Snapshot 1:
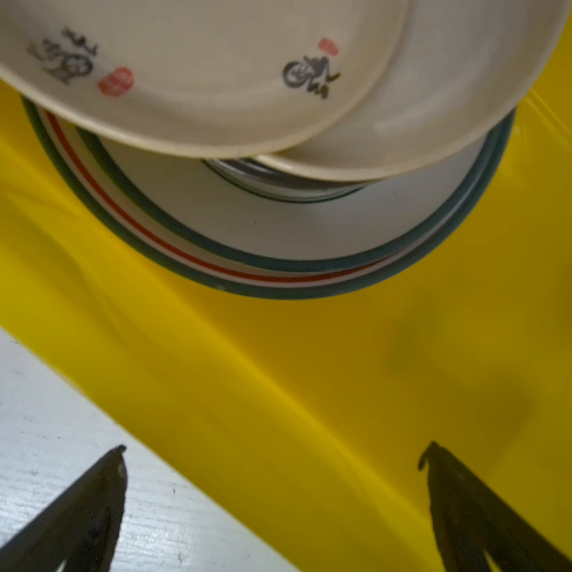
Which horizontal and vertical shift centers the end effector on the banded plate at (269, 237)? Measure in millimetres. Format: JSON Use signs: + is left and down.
{"left_mm": 2, "down_mm": -46}
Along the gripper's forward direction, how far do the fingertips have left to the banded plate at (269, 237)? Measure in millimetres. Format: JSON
{"value_mm": 55}
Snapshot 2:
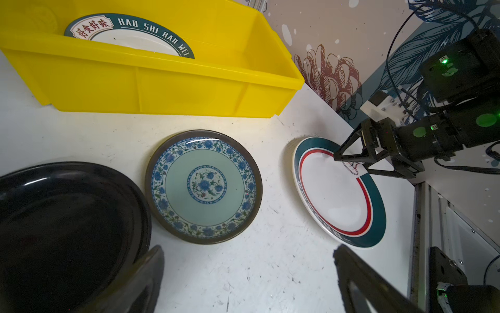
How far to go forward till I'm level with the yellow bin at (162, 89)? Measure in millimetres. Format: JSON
{"value_mm": 186}
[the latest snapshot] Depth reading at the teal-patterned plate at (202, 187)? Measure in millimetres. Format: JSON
{"value_mm": 237}
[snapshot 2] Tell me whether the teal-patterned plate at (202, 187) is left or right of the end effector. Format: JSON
{"value": "left"}
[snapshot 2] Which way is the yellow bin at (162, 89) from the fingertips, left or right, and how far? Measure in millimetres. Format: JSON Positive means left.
{"left_mm": 112}
